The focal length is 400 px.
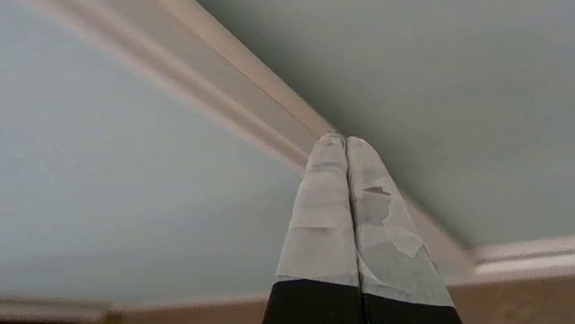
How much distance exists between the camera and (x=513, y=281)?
28.94 inches

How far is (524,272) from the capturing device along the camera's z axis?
65.9 cm

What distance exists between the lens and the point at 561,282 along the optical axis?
0.698m

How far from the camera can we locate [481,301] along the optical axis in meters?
0.753

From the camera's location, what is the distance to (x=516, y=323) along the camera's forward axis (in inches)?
28.09

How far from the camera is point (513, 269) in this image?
651 mm
